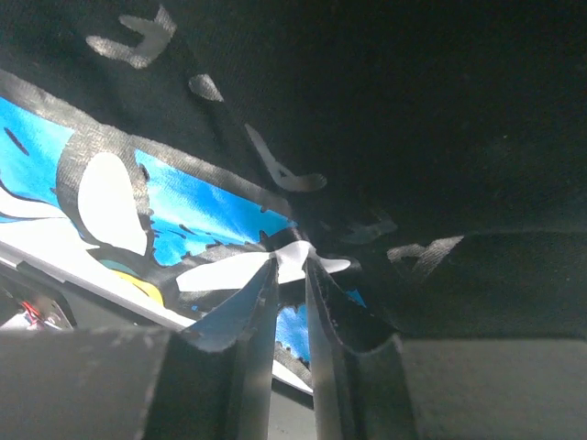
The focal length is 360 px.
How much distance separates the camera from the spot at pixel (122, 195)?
approx. 14.9 cm
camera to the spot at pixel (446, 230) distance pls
approx. 11.7 cm
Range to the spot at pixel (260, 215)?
approx. 13.9 cm
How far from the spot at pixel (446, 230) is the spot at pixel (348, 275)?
approx. 4.3 cm
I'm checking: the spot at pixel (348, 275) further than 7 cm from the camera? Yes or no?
yes
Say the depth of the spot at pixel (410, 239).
approx. 12.4 cm
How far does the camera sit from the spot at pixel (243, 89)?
approx. 10.8 cm
